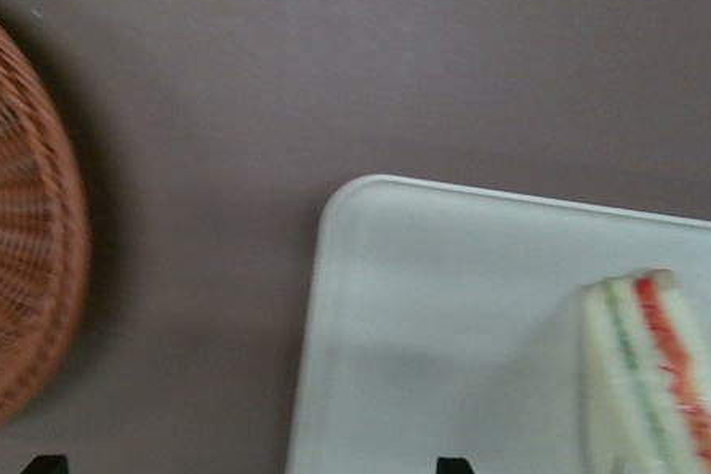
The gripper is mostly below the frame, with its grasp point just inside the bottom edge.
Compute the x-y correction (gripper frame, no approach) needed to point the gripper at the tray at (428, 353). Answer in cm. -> 8.9 right / 3.6 down
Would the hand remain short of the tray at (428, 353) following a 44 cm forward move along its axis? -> no
